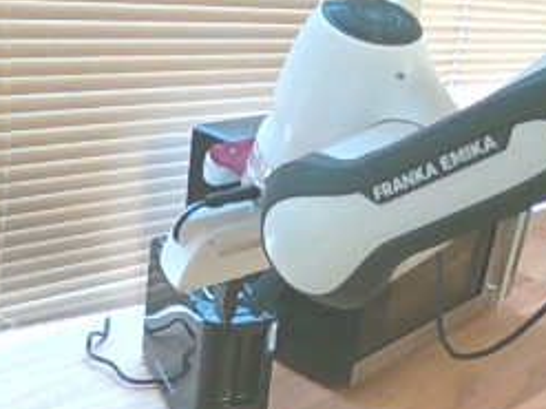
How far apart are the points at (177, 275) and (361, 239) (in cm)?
22.5
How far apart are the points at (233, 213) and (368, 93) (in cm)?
15.4
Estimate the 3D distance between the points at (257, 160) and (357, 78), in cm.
11.9
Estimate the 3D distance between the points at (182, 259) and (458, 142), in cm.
29.2
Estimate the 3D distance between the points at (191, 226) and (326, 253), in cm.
17.6
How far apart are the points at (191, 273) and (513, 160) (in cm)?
32.1
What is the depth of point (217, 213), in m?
0.667
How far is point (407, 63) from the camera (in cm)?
57.0
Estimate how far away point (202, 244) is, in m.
0.665
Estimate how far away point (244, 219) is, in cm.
67.7
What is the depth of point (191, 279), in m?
0.696
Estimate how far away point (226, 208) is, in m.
0.670
